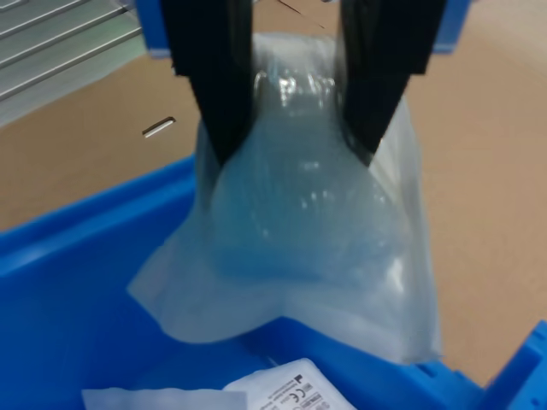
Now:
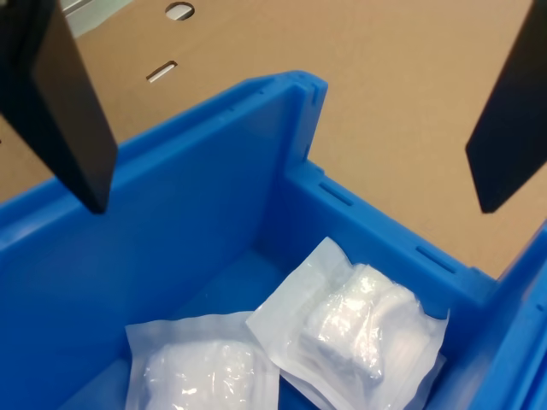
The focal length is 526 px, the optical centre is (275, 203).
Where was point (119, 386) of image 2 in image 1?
out of view
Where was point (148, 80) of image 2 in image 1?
[143, 135]
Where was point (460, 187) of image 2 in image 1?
[460, 269]
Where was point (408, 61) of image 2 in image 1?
[415, 130]
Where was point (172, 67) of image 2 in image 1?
[170, 123]
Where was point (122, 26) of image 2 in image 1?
[126, 80]
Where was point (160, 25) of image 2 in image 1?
[164, 80]
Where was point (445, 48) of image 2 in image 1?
[455, 118]
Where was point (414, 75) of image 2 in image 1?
[420, 145]
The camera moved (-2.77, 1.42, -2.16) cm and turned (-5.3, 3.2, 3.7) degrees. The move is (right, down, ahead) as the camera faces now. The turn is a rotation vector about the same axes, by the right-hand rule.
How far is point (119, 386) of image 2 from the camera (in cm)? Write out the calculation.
In image 1: out of view, so can't triangulate
Estimated depth: about 27.1 cm
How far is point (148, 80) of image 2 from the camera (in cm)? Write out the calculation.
In image 1: (143, 135)
Lens distortion: small
Corrected for the turn = (143, 135) rotated by (5.3, -3.2, -3.7) degrees = (103, 93)
Parallax in x = 103 - 148 = -45 px
Pixels from centre = 103 - 275 = -172 px
Depth = (focal length * move right - pixels from centre * move ahead) / parallax = (526 * (-2.77) - (-172) * (-2.16)) / (-45) = (-1457.02 - 371.52) / (-45) = -1828.54 / (-45) = 40.6 cm
